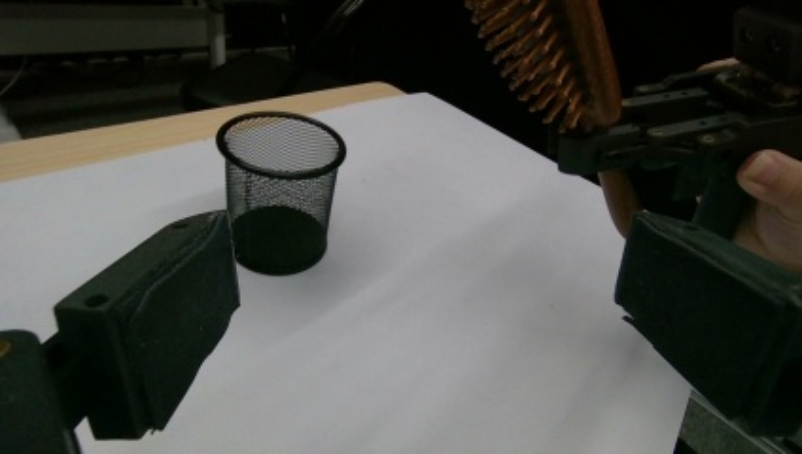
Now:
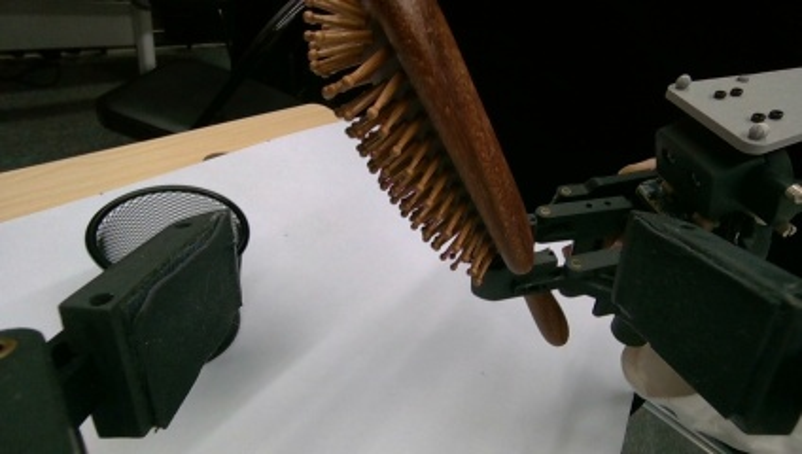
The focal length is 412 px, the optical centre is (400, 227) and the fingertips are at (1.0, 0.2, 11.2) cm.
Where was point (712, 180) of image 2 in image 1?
[791, 38]
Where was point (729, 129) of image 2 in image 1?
out of view
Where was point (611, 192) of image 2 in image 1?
[689, 84]
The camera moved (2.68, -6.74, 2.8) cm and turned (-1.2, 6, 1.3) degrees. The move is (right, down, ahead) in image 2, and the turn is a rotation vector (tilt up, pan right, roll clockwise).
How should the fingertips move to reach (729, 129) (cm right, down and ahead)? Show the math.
Same point in image 1: out of view, so can't triangulate
Depth ~ 15.9 cm
Right of the camera = (x - centre x) * depth / focal length = (729 - 400) * 15.9 / 412 = 12.7 cm
Down from the camera = (y - centre y) * depth / focal length = (129 - 227) * 15.9 / 412 = -3.8 cm
Offset = (right, down, depth) - fingertips = (12.7, -3.8, 15.9) - (1.0, 0.2, 11.2) = (11.7, -4.0, 4.7) cm
Would closing now pinch that exact spot? no
